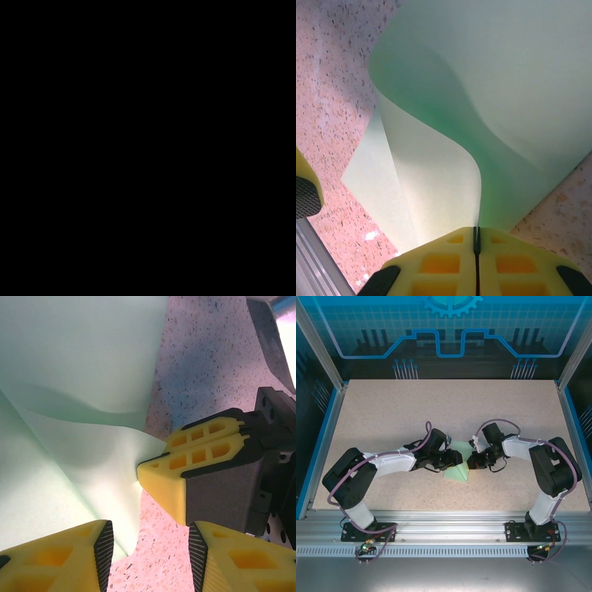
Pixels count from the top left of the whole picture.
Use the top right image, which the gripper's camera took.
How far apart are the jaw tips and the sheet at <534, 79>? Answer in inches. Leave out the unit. 2.4
